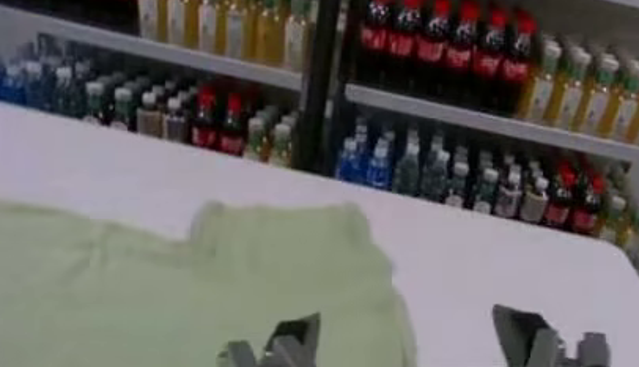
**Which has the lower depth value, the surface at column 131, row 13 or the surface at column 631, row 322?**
In the depth comparison of the surface at column 131, row 13 and the surface at column 631, row 322, the closer one is the surface at column 631, row 322.

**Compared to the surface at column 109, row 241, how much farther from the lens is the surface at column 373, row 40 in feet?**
In this image, the surface at column 373, row 40 is behind the surface at column 109, row 241 by roughly 2.6 ft.

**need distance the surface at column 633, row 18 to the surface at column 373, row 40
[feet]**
The surface at column 633, row 18 and the surface at column 373, row 40 sit about 2.6 ft from each other.

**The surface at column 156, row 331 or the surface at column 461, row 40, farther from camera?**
Given the surface at column 156, row 331 and the surface at column 461, row 40, the farther one from the lens is the surface at column 461, row 40.

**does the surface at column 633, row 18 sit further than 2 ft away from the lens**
yep

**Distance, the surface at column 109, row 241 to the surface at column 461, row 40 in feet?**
In the real scene, the surface at column 109, row 241 and the surface at column 461, row 40 are separated by 3.3 ft, point to point.

